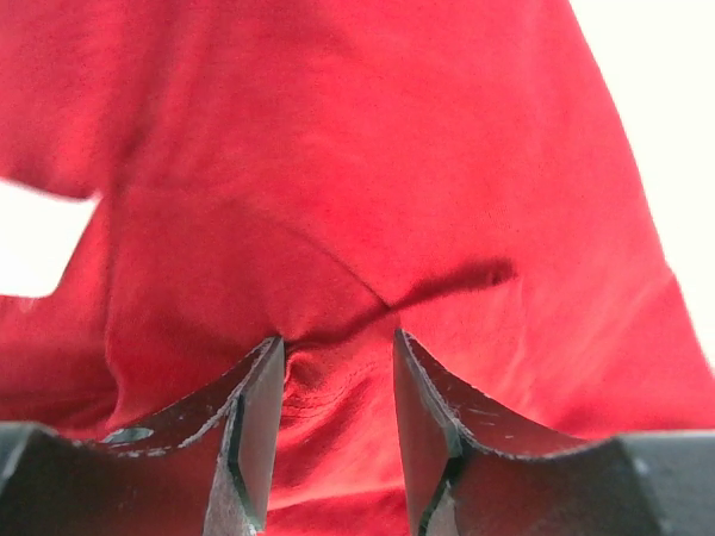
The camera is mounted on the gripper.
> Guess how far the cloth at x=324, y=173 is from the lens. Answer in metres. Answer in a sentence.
In camera coordinates, the cloth has a depth of 0.135 m.
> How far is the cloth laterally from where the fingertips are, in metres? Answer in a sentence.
The sideways correction needed to align the end effector with the cloth is 0.003 m left.
